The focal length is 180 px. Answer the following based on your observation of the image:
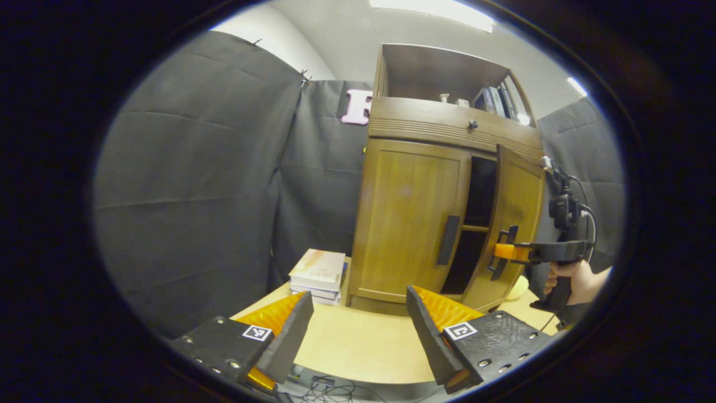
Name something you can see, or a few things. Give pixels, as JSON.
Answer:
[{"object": "tabletop", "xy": [358, 347]}]

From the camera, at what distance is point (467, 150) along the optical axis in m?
0.419

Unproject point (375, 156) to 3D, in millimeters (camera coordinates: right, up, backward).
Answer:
(46, 148, -486)

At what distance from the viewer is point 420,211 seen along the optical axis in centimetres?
47.2

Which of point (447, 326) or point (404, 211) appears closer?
point (447, 326)

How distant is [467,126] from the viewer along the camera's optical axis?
1.339ft

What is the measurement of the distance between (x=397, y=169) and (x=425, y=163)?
0.081m

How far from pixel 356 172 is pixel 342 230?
40.9cm

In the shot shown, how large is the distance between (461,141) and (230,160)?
96.0 cm

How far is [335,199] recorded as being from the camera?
42.20 inches

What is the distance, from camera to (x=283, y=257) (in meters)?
1.098

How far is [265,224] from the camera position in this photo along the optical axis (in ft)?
3.034

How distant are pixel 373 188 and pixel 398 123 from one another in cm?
22.9

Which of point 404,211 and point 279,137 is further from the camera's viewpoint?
point 279,137

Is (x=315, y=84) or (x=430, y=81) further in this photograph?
(x=315, y=84)

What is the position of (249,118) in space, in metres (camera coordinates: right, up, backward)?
(-0.596, 0.520, -0.738)

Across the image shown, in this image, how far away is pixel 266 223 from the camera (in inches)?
36.56

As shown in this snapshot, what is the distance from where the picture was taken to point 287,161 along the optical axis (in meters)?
1.061
